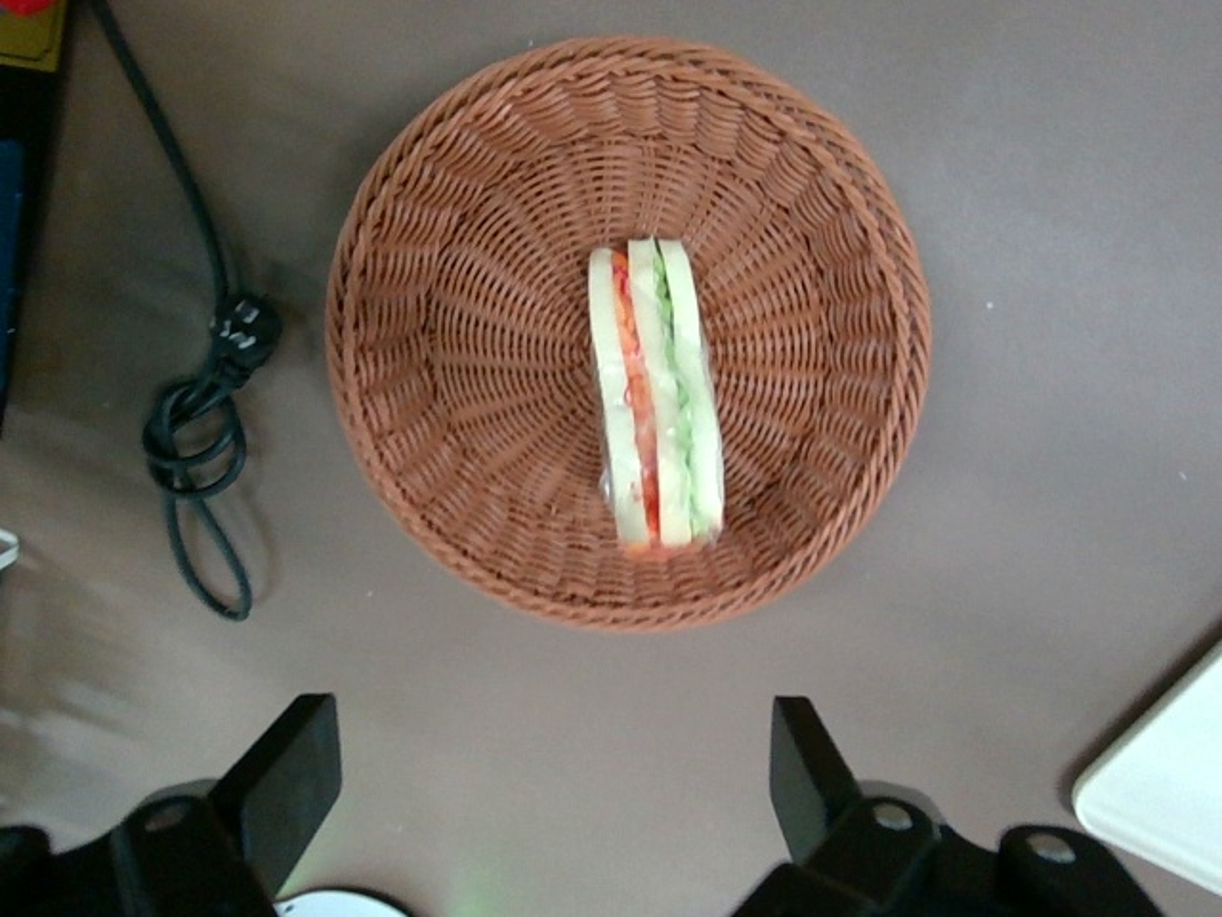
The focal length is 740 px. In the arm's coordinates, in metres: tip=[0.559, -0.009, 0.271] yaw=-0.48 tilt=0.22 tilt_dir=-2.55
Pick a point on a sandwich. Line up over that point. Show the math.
Sandwich: at (655, 394)
Spot straight below the gripper: (627, 452)
Offset right in the image ≈ 0.011 m
Offset up in the image ≈ 0.022 m
Image right, in the arm's axes = (cos(yaw), sin(yaw)) = (cos(-0.48), sin(-0.48)) = (0.887, -0.462)
Image up, in the arm's axes = (-sin(yaw), cos(yaw)) = (0.462, 0.887)
Move = offset right × image right + offset up × image up = 0.011 × (0.887, -0.462) + 0.022 × (0.462, 0.887) = (0.020, 0.014) m
New position = tip + move = (0.559, -0.009) + (0.020, 0.014) = (0.579, 0.005) m
Distance to move = √(0.020² + 0.014²) = 0.024 m
Lined up already (within 0.02 m)? 0.024 ≥ 0.02, so no
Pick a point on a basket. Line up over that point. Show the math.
Basket: at (411, 285)
Spot straight below the gripper: (627, 452)
Offset right in the image ≈ -0.121 m
Offset up in the image ≈ 0.060 m
Image right, in the arm's axes = (cos(yaw), sin(yaw)) = (cos(-0.48), sin(-0.48)) = (0.887, -0.462)
Image up, in the arm's axes = (-sin(yaw), cos(yaw)) = (0.462, 0.887)
Move = offset right × image right + offset up × image up = -0.121 × (0.887, -0.462) + 0.060 × (0.462, 0.887) = (-0.080, 0.109) m
New position = tip + move = (0.559, -0.009) + (-0.080, 0.109) = (0.479, 0.100) m
Distance to move = √((-0.080)² + 0.109²) = 0.135 m
Lined up already (within 0.02 m)? 0.135 ≥ 0.02, so no
